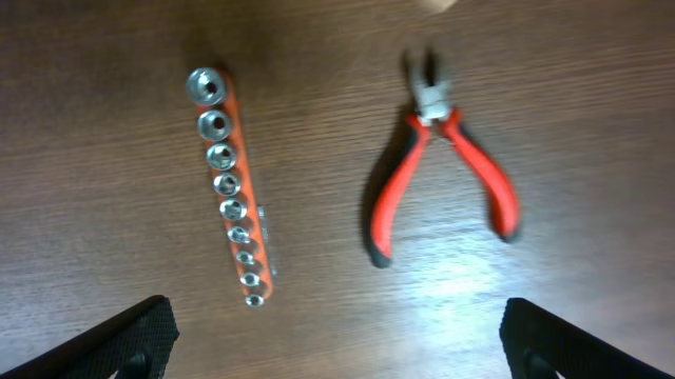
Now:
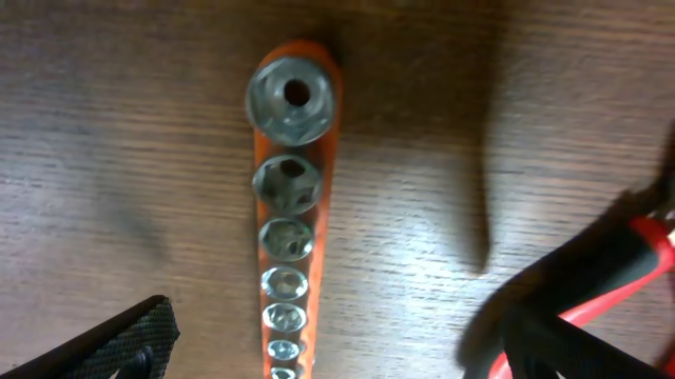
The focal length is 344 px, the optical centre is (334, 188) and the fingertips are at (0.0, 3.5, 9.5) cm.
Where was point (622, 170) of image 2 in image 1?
[390, 94]
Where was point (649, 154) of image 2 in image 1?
[398, 83]
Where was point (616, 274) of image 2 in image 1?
[407, 151]
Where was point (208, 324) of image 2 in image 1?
[199, 257]
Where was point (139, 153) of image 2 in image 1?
[146, 145]
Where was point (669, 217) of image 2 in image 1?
[418, 111]
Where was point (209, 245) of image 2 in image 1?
[190, 195]
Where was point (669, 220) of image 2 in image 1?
[417, 112]
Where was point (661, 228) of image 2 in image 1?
[416, 118]
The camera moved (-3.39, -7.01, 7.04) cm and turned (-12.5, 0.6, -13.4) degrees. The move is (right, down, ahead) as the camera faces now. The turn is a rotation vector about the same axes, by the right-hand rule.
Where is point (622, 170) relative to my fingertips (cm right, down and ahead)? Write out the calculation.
Same point in image 1: (390, 94)
Lens distortion: small
With the camera's turn undone = (390, 94) rotated by (12.5, -0.6, 13.4) degrees = (422, 25)
Shift in x = 422 - 622 = -200 px
Pixels from centre = 422 - 334 = 88 px
Depth = (focal length * move right - pixels from centre * move ahead) / shift = (344 * (-3.39) - 88 * 7.04) / (-200) = (-1166.16 - 619.52) / (-200) = -1785.68 / (-200) = 8.9 cm
Right of the camera = (x - centre x) * depth / focal length = (622 - 334) * 8.9 / 344 = 7.5 cm
Down from the camera = (y - centre y) * depth / focal length = (170 - 188) * 8.9 / 344 = -0.5 cm
Offset = (right, down, depth) - fingertips = (7.5, -0.5, 8.9) - (0.0, 3.5, 9.5) = (7.5, -4.0, -0.6) cm
If I closed now, would that point be between the fingertips? no
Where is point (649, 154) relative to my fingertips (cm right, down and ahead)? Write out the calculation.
Same point in image 1: (398, 83)
Lens distortion: small
With the camera's turn undone = (398, 83) rotated by (12.5, -0.6, 13.4) degrees = (434, 15)
Shift in x = 434 - 649 = -215 px
Pixels from centre = 434 - 334 = 100 px
Depth = (focal length * move right - pixels from centre * move ahead) / shift = (344 * (-3.39) - 100 * 7.04) / (-215) = (-1166.16 - 704) / (-215) = -1870.16 / (-215) = 8.7 cm
Right of the camera = (x - centre x) * depth / focal length = (649 - 334) * 8.7 / 344 = 8.0 cm
Down from the camera = (y - centre y) * depth / focal length = (154 - 188) * 8.7 / 344 = -0.9 cm
Offset = (right, down, depth) - fingertips = (8.0, -0.9, 8.7) - (0.0, 3.5, 9.5) = (8.0, -4.4, -0.8) cm
If I closed now, would that point be between the fingertips? no
